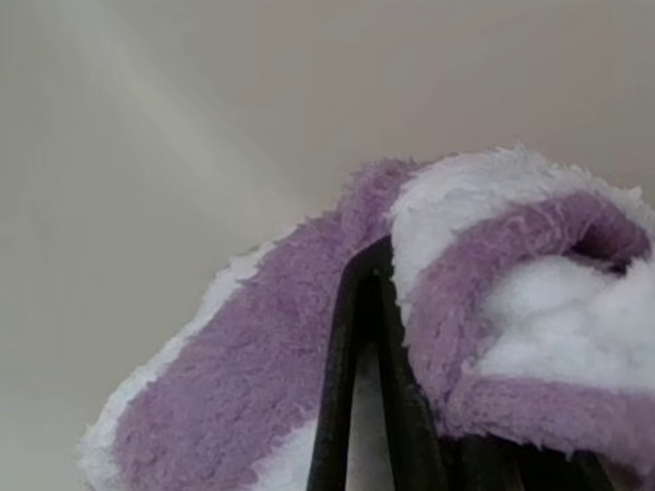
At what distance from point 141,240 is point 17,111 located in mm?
52

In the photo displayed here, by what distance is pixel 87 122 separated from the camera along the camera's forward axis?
0.257 meters

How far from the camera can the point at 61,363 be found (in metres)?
0.254

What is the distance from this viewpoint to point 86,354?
255mm

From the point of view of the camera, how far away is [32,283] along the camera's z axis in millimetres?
258

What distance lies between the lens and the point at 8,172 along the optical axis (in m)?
0.260

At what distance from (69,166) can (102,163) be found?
0.035ft

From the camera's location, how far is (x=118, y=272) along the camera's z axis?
0.261 metres

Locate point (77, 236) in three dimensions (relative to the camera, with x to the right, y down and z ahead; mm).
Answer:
(-75, -2, 262)

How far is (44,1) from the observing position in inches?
9.58

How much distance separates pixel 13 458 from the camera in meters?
0.244

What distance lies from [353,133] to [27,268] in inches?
4.43

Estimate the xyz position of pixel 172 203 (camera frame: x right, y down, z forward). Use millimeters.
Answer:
(-46, -12, 257)

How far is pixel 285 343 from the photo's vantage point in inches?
4.69

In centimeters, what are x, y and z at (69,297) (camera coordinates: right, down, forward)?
(-7.7, 1.6, 25.9)
